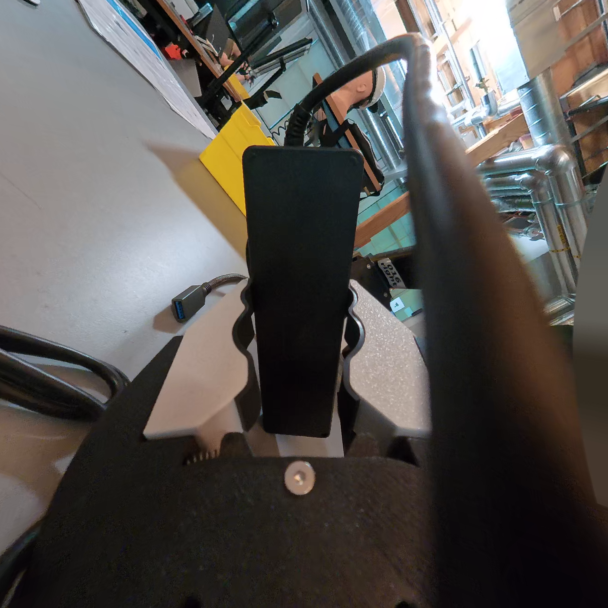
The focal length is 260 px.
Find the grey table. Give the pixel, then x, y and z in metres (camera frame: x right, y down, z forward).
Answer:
(82, 230), at (-0.124, -0.041, 0.142)

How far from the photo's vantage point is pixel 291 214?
0.10m

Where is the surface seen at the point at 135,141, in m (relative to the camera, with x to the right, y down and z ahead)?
(-0.167, -0.161, 0.252)

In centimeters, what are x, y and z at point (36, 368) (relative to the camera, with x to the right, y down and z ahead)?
(-9.2, 2.2, 8.7)

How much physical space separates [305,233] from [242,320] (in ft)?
0.14

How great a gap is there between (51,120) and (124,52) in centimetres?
31.9

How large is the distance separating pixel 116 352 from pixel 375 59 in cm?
15.8

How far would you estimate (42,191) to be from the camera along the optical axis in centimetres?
13.5

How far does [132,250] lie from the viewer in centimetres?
16.6

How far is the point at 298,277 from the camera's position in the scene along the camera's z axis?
11.6 cm

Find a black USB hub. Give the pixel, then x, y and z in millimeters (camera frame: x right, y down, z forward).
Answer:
(301, 263), at (-1, -18, 113)

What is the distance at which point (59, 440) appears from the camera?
0.288ft

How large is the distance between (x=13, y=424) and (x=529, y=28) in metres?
3.17

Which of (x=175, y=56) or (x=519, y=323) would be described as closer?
(x=519, y=323)

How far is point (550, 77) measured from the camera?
6.527ft

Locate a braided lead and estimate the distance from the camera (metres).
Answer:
(184, 306), 0.163 metres

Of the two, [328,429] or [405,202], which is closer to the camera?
[328,429]

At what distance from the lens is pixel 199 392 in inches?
2.81

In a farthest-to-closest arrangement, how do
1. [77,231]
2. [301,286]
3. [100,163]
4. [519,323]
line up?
[100,163] > [77,231] > [301,286] > [519,323]

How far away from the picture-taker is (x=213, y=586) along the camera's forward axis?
38mm

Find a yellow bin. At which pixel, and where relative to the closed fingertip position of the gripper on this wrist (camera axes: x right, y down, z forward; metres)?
(230,164), offset (-0.114, -0.200, 0.241)
